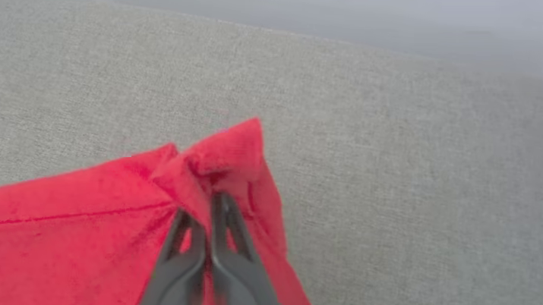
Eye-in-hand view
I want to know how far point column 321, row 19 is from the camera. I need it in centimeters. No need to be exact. It's about 52 centimeters away.
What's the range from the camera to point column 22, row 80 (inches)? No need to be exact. 12 inches or so.
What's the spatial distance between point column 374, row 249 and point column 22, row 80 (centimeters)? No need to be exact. I get 32 centimeters.
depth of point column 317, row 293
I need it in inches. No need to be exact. Maybe 10 inches.
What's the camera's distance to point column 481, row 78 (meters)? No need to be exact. Approximately 0.35 meters.
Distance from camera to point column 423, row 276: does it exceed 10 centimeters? yes
